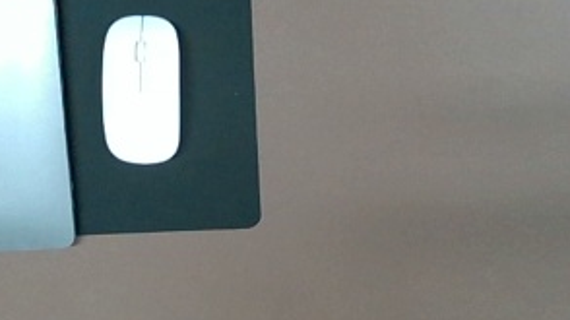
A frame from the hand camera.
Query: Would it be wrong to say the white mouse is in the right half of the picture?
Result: yes
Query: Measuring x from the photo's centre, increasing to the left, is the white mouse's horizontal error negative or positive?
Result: positive
